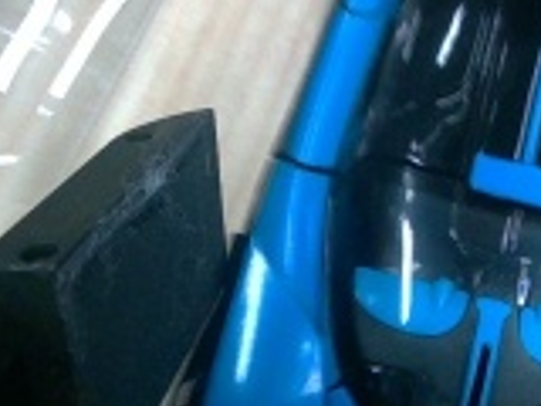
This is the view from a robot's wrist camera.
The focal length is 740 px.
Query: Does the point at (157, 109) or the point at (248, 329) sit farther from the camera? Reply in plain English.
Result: Probably the point at (157, 109).
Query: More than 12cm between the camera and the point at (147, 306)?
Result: no
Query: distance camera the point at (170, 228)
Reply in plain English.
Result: Looks like 8.2cm.
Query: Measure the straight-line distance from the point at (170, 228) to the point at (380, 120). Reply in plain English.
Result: Close to 2.6cm.
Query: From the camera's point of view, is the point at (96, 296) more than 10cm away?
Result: no
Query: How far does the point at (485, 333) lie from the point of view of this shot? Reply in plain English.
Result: Maybe 7.8cm.
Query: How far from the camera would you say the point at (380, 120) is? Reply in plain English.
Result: Around 8.5cm.
